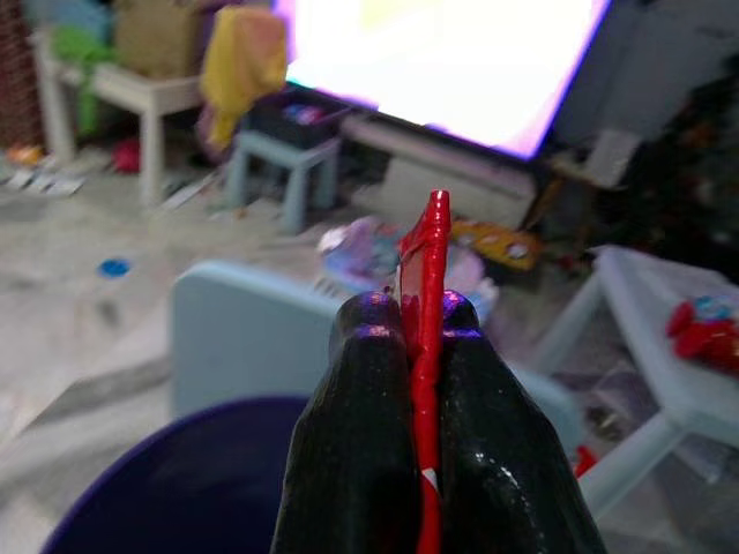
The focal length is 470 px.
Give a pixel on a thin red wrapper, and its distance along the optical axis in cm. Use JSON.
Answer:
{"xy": [434, 248], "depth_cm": 7.8}

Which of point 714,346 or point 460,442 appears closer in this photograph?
point 460,442

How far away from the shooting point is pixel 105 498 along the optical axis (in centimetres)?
28.8

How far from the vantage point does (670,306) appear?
0.94 meters

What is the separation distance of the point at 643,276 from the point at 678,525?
0.58 metres

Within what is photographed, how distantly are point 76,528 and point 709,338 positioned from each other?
2.970ft

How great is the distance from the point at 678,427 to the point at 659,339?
0.535 feet

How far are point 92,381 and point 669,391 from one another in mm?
1105

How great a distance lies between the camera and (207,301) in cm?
41.5

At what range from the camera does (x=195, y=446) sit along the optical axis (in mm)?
342

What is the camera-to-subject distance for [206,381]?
451 mm

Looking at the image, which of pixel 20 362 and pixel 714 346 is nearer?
pixel 714 346

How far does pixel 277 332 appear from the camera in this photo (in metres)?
0.41

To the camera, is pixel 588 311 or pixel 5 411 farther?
pixel 588 311

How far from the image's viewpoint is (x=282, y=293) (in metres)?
0.40

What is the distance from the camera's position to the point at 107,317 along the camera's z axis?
1138 mm

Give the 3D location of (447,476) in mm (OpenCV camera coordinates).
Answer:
(10, 26, 61)

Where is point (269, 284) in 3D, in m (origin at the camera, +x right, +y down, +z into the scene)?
(-0.089, 0.005, 0.400)
